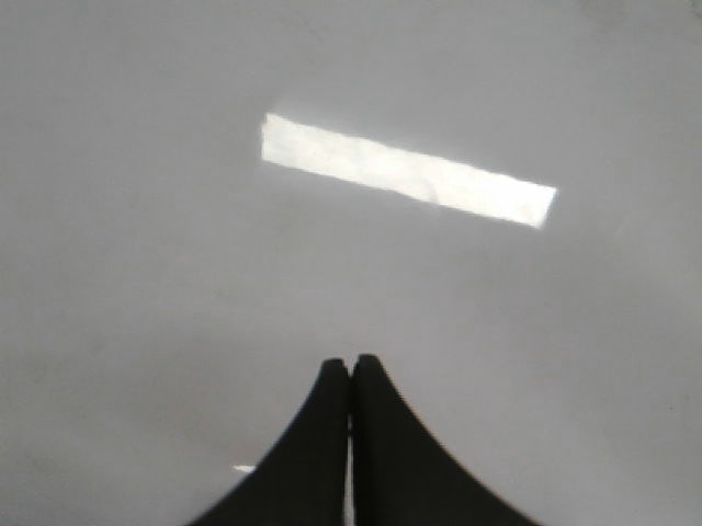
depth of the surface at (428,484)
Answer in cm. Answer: 6.9
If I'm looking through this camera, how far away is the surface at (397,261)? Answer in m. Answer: 0.208
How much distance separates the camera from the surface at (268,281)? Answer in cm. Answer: 20.1
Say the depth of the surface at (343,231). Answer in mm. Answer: 210
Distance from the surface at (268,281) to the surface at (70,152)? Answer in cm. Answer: 9.3
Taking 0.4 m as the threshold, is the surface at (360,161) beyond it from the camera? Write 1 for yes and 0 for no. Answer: 0
